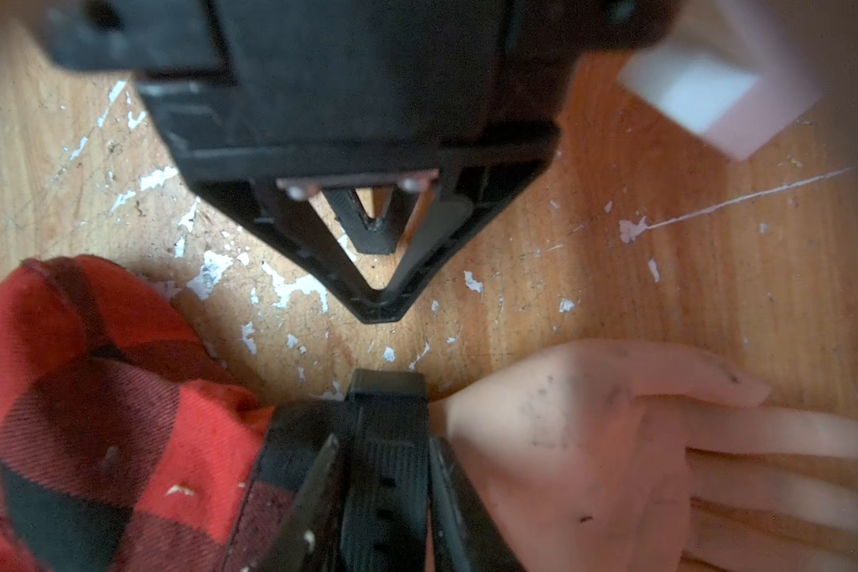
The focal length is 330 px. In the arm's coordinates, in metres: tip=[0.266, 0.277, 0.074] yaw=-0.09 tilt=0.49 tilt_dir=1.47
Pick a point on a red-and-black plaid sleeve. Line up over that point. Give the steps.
Red-and-black plaid sleeve: at (81, 392)
Spot straight below the gripper: (389, 458)
Error right in the image ≈ -0.104 m
Error up in the image ≈ 0.012 m
Image right, in the arm's axes = (cos(yaw), sin(yaw)) = (cos(-0.09), sin(-0.09)) = (0.996, -0.090)
Image up, in the arm's axes = (-sin(yaw), cos(yaw)) = (0.090, 0.996)
Move = error right × image right + error up × image up = -0.104 × (0.996, -0.090) + 0.012 × (0.090, 0.996) = (-0.103, 0.021) m
Goal = tip + move = (0.266, 0.277) + (-0.103, 0.021) = (0.163, 0.298) m
Distance to move = √((-0.103)² + 0.021²) = 0.105 m
Already lined up (within 0.02 m)? 0.105 ≥ 0.02, so no
